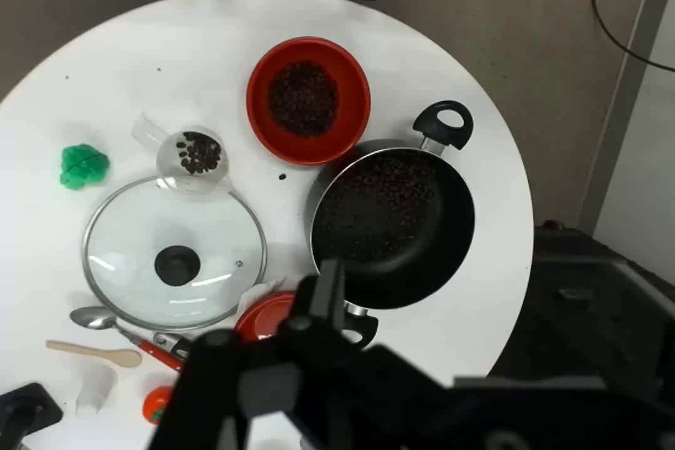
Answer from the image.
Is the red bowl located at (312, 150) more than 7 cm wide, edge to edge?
Yes.
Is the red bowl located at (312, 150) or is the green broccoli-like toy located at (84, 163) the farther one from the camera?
The red bowl is deeper.
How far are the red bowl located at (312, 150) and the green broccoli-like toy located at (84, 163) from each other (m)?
About 0.287 m, straight-line.
